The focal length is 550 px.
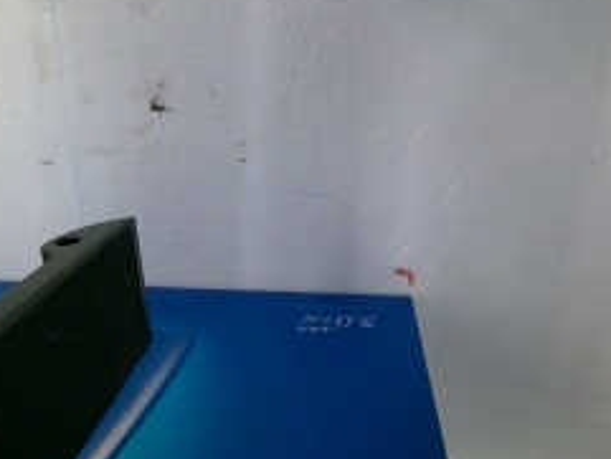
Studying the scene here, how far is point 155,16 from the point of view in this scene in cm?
23.4

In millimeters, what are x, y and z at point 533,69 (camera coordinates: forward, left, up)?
(228, -99, 69)

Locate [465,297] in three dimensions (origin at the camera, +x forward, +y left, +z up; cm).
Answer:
(26.4, -7.9, -3.4)

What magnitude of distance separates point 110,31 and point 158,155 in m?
0.055

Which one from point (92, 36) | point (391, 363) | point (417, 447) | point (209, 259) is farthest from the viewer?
point (209, 259)

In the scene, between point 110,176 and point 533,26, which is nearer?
point 533,26

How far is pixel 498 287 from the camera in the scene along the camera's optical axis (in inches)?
10.27

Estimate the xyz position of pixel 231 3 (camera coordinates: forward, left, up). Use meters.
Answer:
(0.230, 0.030, 0.093)

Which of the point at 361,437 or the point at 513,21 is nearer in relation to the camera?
the point at 361,437

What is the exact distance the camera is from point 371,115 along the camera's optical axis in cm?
24.0

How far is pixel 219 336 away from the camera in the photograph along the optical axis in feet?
0.746

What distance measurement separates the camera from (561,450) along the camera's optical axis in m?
0.287

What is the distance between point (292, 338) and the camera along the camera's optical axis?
22.5 centimetres

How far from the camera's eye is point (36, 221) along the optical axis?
0.268 meters

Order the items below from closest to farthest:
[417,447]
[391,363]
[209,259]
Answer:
[417,447]
[391,363]
[209,259]

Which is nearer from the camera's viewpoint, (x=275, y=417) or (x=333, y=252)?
(x=275, y=417)

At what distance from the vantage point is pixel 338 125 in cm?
24.2

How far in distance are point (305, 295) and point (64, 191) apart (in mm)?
120

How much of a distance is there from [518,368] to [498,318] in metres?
0.032

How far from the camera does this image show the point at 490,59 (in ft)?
0.749

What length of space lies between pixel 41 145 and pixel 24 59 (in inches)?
1.45

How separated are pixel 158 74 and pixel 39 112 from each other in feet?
0.184

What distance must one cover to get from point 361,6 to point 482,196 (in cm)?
9.9
